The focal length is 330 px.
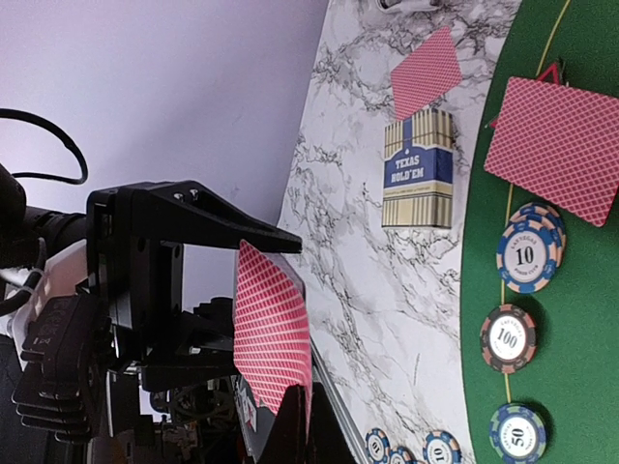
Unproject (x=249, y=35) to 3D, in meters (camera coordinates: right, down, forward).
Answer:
(-0.087, -0.321, 0.483)

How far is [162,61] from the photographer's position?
467mm

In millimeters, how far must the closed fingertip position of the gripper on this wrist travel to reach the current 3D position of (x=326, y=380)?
328

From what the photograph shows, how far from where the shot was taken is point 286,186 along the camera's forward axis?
23.10 inches

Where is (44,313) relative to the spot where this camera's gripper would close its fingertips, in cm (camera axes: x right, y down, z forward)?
(-9.0, -2.3, -0.5)

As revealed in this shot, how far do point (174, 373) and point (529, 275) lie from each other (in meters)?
0.194

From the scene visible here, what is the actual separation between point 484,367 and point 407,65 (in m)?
0.266

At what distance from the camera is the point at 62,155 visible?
487 mm

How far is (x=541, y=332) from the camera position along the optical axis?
0.484ft

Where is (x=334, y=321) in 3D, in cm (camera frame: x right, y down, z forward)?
(3.8, 10.9, 38.5)

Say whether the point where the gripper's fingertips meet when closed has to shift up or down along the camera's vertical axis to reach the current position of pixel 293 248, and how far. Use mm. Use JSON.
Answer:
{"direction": "up", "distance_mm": 43}

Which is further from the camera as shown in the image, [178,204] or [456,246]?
[456,246]

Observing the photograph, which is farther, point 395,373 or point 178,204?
point 395,373

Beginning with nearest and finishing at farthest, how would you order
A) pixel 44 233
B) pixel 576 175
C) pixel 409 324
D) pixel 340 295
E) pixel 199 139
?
pixel 576 175
pixel 44 233
pixel 409 324
pixel 340 295
pixel 199 139

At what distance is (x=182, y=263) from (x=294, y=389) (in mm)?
141

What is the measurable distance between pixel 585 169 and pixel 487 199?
7.6 centimetres

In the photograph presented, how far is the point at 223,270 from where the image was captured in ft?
2.331

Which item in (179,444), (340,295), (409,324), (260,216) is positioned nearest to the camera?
(409,324)

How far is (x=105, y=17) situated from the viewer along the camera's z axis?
1.316 feet

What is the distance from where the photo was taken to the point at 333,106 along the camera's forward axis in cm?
43.0

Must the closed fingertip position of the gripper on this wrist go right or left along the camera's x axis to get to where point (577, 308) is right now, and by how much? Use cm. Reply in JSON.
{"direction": "right", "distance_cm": 14.2}

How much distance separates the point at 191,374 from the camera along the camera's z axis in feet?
0.511

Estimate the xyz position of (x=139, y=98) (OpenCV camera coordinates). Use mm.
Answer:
(-272, -221, 486)

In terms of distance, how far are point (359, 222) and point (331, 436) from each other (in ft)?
0.977

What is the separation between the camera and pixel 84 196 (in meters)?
0.536

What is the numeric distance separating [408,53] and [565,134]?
0.193 meters

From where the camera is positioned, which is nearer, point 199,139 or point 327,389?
point 327,389
